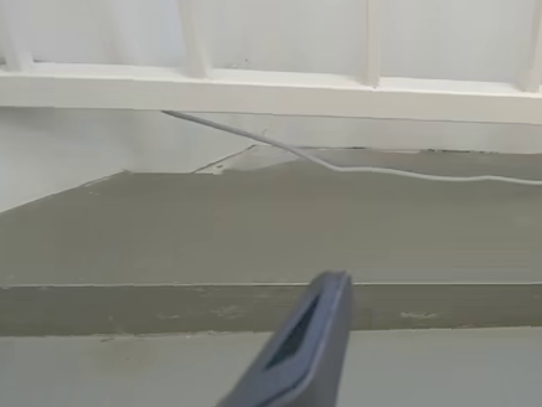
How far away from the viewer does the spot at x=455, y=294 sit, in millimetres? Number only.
697
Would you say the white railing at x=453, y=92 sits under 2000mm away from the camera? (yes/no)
yes
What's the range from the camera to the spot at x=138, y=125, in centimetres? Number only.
93.2
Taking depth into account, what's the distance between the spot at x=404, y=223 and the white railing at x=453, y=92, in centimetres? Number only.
19.0
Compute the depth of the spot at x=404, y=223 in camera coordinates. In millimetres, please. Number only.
800
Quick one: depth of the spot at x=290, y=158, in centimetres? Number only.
96.6
